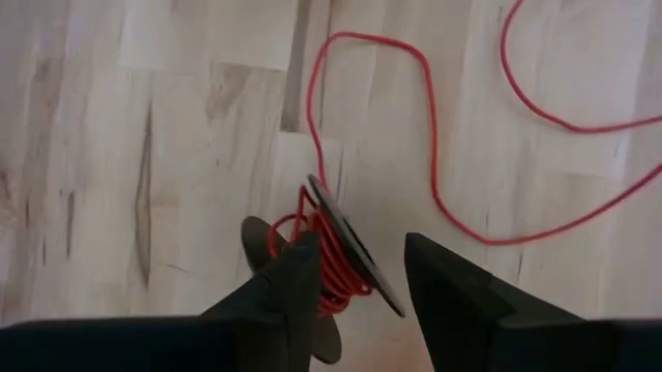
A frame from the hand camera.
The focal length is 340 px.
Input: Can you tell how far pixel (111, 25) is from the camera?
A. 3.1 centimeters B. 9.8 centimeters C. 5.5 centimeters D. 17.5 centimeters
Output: D. 17.5 centimeters
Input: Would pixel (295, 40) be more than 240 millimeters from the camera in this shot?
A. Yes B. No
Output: B. No
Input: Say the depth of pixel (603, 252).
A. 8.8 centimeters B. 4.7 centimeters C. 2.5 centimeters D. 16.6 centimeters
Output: D. 16.6 centimeters
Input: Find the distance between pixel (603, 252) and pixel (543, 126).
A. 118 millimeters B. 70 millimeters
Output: B. 70 millimeters
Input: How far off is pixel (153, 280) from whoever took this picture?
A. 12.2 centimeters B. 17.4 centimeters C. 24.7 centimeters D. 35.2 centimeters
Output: B. 17.4 centimeters
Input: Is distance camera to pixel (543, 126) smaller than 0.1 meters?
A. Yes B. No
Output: B. No
